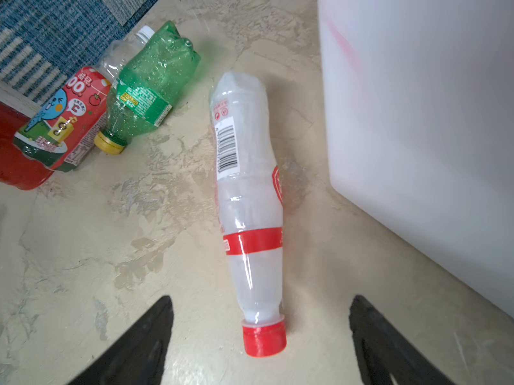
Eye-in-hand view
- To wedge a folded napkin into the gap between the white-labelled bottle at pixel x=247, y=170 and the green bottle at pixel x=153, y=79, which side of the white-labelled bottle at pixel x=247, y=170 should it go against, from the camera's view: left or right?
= left
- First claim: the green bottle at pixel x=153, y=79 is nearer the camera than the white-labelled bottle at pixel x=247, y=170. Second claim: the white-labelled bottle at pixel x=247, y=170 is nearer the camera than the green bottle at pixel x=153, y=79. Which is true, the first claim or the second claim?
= the second claim
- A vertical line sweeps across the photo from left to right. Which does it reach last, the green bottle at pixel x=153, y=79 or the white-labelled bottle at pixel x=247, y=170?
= the white-labelled bottle
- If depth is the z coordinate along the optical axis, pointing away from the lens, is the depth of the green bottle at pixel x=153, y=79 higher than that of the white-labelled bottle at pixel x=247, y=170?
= yes
